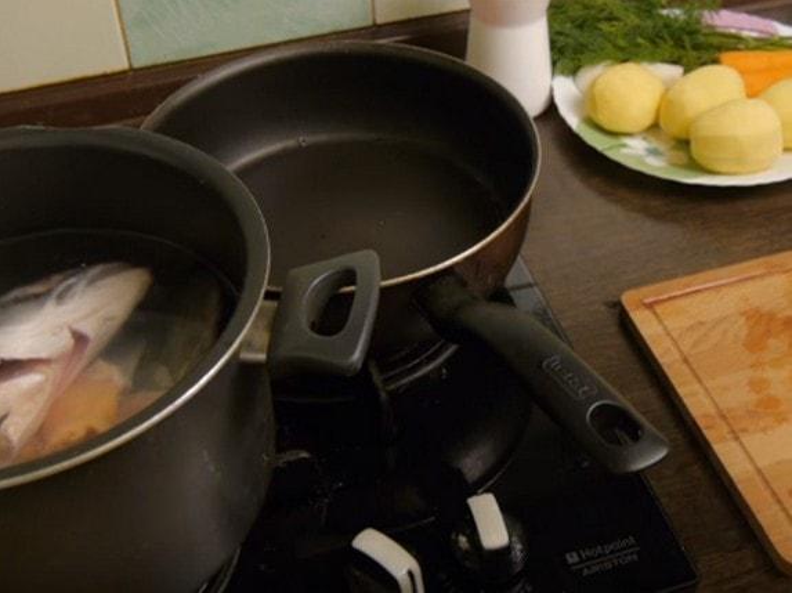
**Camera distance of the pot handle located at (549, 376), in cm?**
That's 78.7cm.

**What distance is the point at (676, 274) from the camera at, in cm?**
Depth: 99.3cm.

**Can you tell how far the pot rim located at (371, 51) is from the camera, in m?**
It's 1.056m away.

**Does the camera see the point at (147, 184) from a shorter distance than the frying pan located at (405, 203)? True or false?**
true

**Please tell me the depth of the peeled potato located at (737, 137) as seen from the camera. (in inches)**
Approximately 40.0in.

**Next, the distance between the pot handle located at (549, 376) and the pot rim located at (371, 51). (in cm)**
That's roughly 35.0cm.

